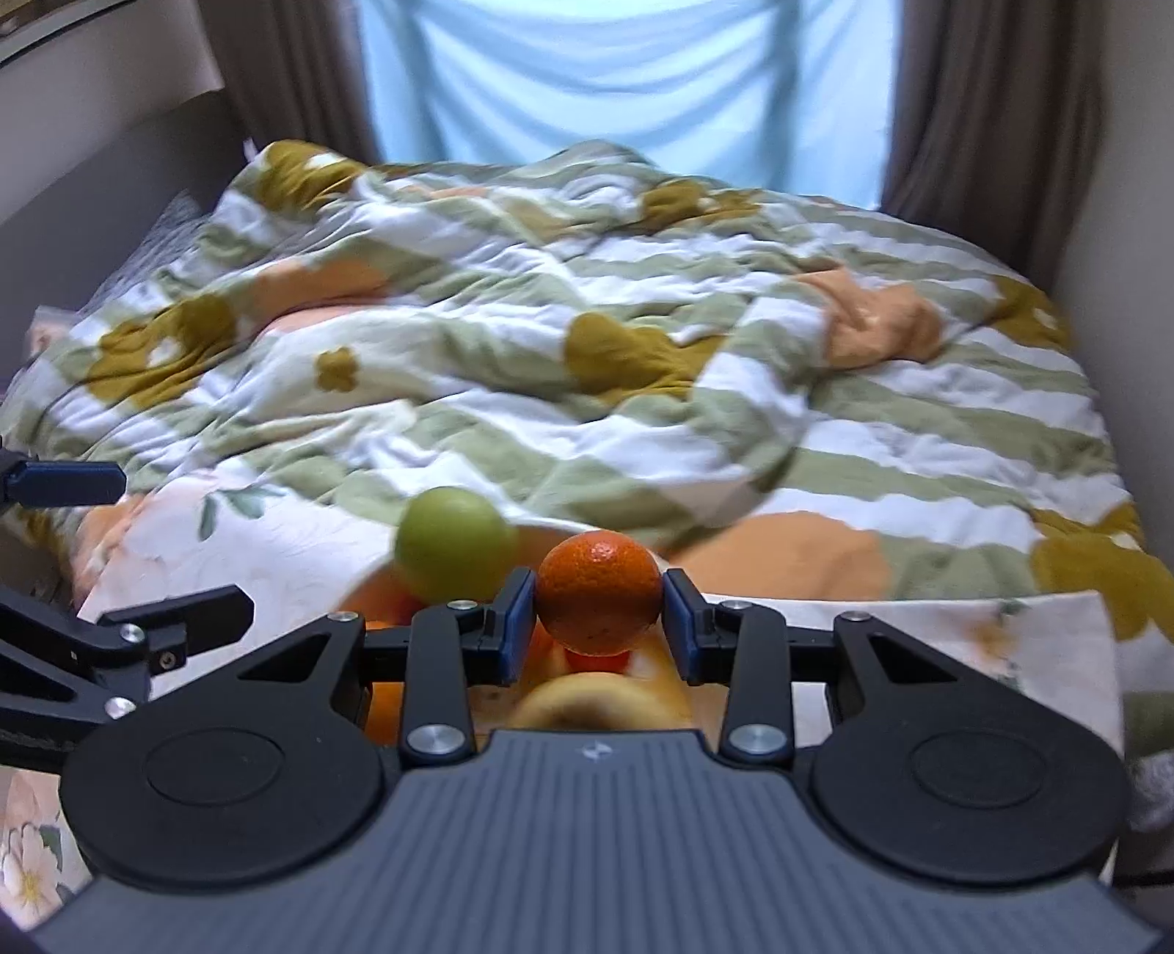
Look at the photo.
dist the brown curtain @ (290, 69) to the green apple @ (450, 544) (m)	1.417
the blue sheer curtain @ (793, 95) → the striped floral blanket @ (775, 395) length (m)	0.919
